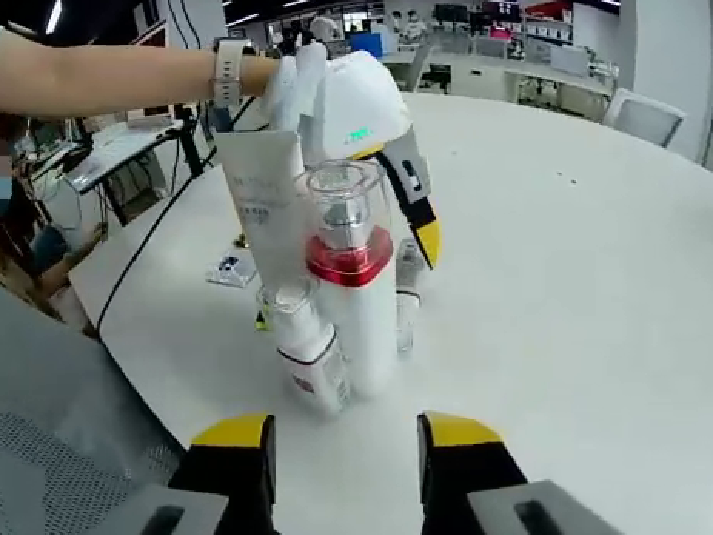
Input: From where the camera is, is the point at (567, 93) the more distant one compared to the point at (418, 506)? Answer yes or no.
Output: Yes.
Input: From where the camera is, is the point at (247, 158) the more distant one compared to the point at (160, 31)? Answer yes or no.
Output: No.
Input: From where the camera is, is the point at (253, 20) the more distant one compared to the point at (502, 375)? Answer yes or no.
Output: Yes.
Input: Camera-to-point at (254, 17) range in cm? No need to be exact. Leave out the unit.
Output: 406
